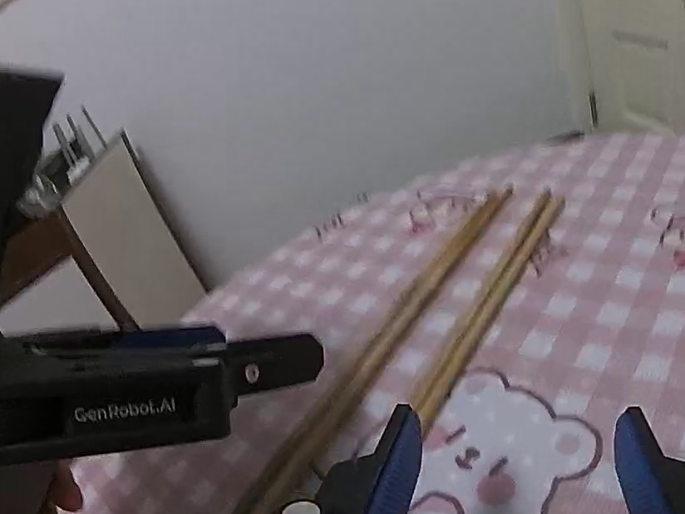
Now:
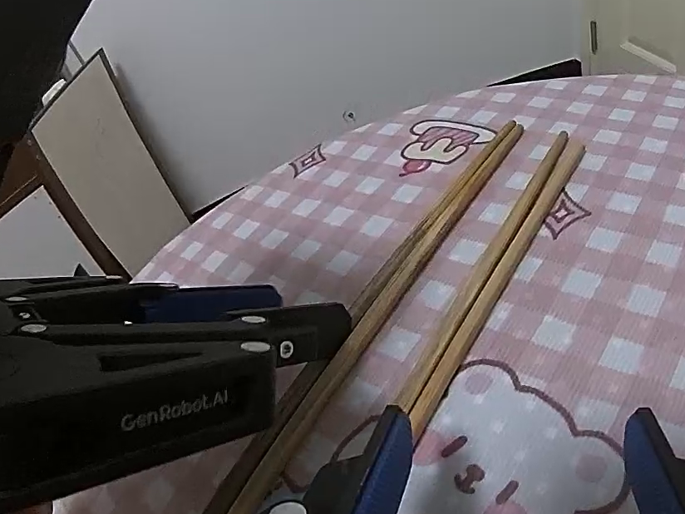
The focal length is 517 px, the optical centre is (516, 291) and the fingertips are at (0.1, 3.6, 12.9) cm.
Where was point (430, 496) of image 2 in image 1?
[435, 474]
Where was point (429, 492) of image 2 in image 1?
[434, 471]
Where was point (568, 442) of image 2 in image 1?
[548, 425]
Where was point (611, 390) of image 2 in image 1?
[584, 384]
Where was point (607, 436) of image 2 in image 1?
[581, 418]
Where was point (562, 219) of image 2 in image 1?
[545, 258]
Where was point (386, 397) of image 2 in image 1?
[398, 401]
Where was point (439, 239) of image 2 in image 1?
[442, 280]
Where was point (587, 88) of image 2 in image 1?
[568, 151]
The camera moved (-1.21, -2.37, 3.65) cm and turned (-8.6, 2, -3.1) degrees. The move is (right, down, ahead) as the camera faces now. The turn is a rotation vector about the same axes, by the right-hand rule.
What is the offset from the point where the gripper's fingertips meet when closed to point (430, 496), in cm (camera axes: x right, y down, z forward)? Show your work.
In image 1: (435, 474)
Lens distortion: large, but it has little effect on this depth
Corrected for the turn = (435, 474) rotated by (8.6, -2, 3.1) degrees = (413, 386)
Disparity in y = 386 − 496 = -110 px
Pixels from centre = 386 − 291 = 95 px
Depth = (focal length × move down − pixels from centre × move ahead) / disparity = (517 × (-2.37) − 95 × 3.65) / (-110) = (-1225.29 − 346.75) / (-110) = -1572.04 / (-110) = 14.3 cm
Right of the camera ≈ -2.6 cm
Down from the camera ≈ 6.1 cm
From the fingertips = (right, down, depth) − fingertips = (-2.6, 6.1, 14.3) − (0.1, 3.6, 12.9) = (-2.7, 2.5, 1.4) cm
Between the fingers? no
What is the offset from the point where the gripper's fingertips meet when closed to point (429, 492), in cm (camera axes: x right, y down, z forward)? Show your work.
In image 1: (434, 471)
Lens distortion: large, but it has little effect on this depth
Corrected for the turn = (434, 471) rotated by (8.6, -2, 3.1) degrees = (412, 384)
Disparity in y = 384 − 492 = -108 px
Pixels from centre = 384 − 291 = 93 px
Depth = (focal length × move down − pixels from centre × move ahead) / disparity = (517 × (-2.37) − 93 × 3.65) / (-108) = (-1225.29 − 339.45) / (-108) = -1564.74 / (-108) = 14.5 cm
Right of the camera ≈ -2.6 cm
Down from the camera ≈ 6.0 cm
From the fingertips = (right, down, depth) − fingertips = (-2.6, 6.0, 14.5) − (0.1, 3.6, 12.9) = (-2.7, 2.4, 1.6) cm
Between the fingers? no
